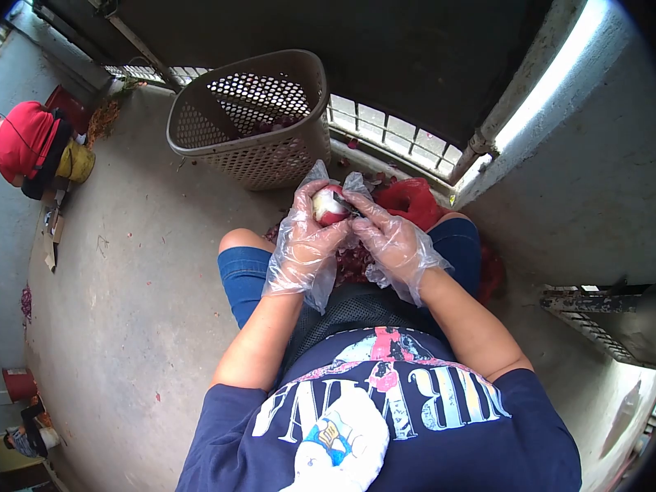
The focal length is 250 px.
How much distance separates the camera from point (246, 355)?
28.5 cm

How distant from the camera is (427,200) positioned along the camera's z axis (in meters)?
0.65

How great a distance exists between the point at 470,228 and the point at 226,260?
490 millimetres

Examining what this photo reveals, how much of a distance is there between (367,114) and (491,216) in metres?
0.62

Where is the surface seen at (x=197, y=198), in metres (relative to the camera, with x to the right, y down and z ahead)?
(-0.540, -0.199, 0.940)

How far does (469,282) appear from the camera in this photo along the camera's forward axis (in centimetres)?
46.3

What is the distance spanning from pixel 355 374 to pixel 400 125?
926 mm

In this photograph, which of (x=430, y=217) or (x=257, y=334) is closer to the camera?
(x=257, y=334)

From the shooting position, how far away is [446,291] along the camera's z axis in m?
0.27

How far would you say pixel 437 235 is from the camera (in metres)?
0.48

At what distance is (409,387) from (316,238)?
0.19 meters

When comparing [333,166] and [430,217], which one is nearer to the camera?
[430,217]

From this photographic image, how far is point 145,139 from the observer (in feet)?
3.49

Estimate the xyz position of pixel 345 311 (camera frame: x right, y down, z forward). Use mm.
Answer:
(26, 93, 351)

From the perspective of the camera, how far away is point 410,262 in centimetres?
26.0

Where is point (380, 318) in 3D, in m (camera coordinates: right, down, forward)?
(0.077, 0.104, 0.348)

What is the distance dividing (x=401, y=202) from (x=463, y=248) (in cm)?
40.4

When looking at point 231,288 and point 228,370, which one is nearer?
point 228,370

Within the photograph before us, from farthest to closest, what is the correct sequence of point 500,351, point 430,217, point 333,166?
point 333,166 → point 430,217 → point 500,351

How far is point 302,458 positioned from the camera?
0.13 m

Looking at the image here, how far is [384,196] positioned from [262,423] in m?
0.75

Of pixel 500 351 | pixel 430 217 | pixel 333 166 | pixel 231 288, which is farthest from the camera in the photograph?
pixel 333 166

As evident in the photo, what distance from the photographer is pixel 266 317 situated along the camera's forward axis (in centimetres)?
29.3
